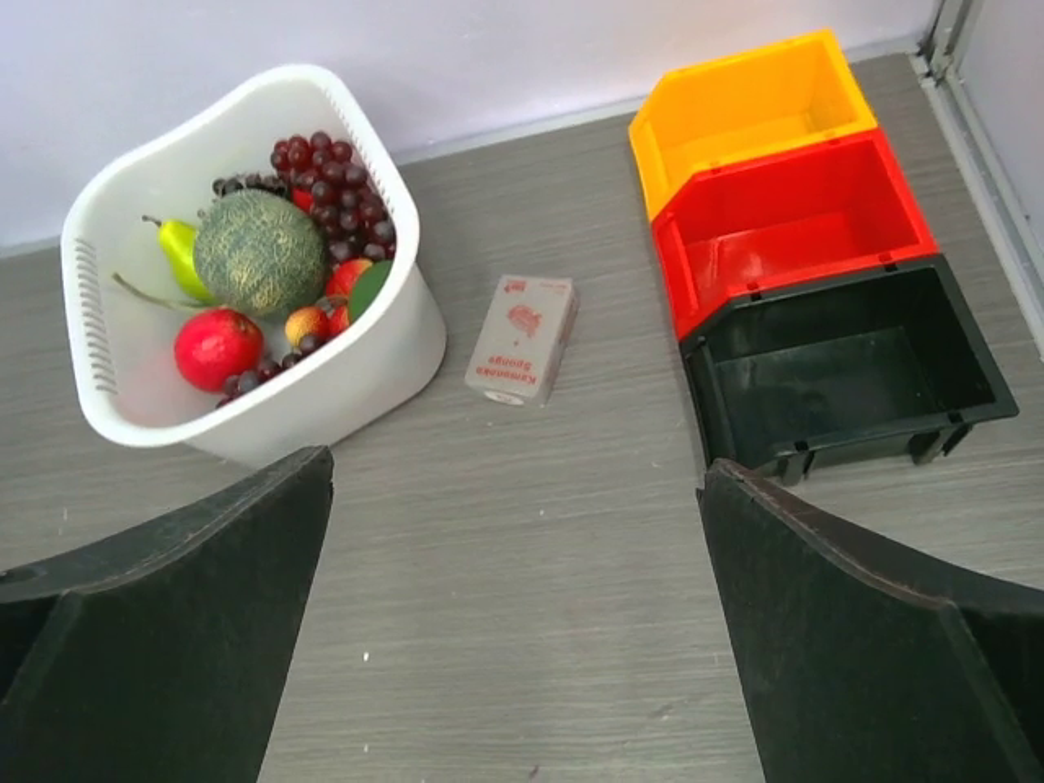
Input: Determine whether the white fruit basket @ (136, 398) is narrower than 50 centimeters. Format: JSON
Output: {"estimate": true}
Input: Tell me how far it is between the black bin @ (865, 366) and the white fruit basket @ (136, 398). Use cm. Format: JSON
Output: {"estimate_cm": 56.9}
